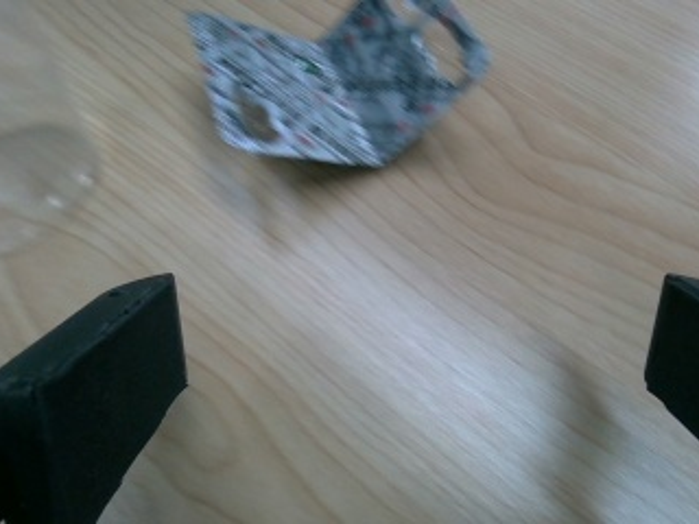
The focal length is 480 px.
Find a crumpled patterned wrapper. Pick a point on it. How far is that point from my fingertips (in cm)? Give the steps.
Where the fingertips would meet: at (408, 289), depth ≈ 11.2 cm
Crumpled patterned wrapper: at (339, 84), depth ≈ 14.7 cm
Ahead = object depth − fingertip depth = 14.7 − 11.2 = 3.5 cm
Right of the fingertips ≈ -1.8 cm
Down from the fingertips ≈ -6.2 cm
Distance = √(ahead² + right² + down²) = √(3.5² + (-1.8)² + (-6.2)²) = 7.3 cm
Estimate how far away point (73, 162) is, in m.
0.138
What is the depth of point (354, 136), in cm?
13.5
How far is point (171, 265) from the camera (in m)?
0.123
